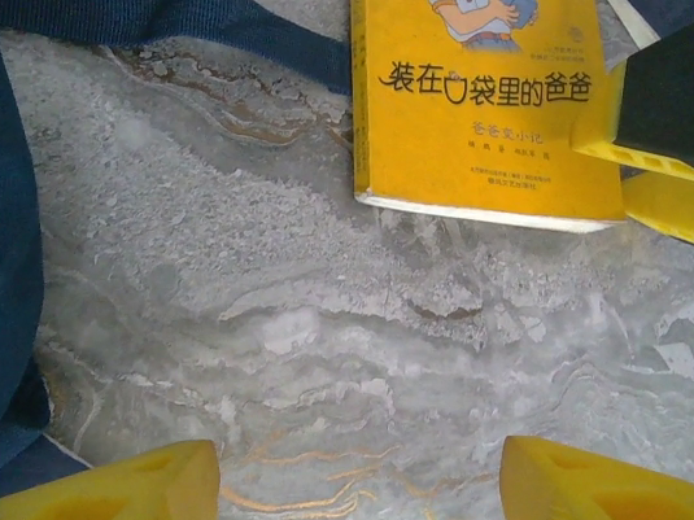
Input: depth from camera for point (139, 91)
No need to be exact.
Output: 19 centimetres.
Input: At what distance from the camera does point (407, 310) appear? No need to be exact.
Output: 22 centimetres.
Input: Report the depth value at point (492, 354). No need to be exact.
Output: 24 centimetres.
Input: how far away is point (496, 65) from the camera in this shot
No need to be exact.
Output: 24 centimetres.
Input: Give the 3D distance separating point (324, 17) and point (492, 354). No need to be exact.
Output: 18 centimetres.
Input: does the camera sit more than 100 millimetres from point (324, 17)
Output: Yes.
